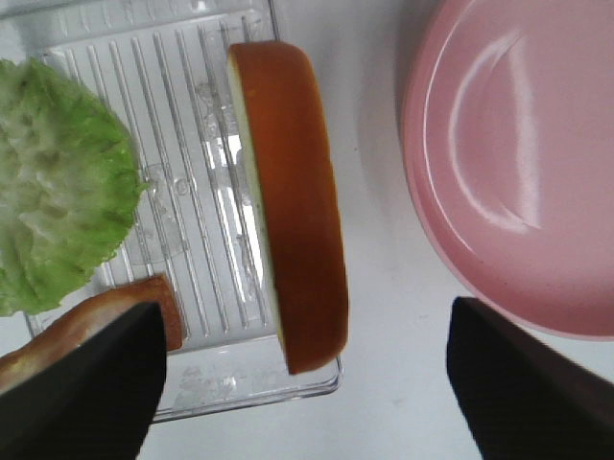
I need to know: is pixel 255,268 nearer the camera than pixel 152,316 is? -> No
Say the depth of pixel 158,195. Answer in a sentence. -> The depth is 251 mm.
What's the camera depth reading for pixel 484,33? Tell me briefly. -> About 231 mm from the camera.
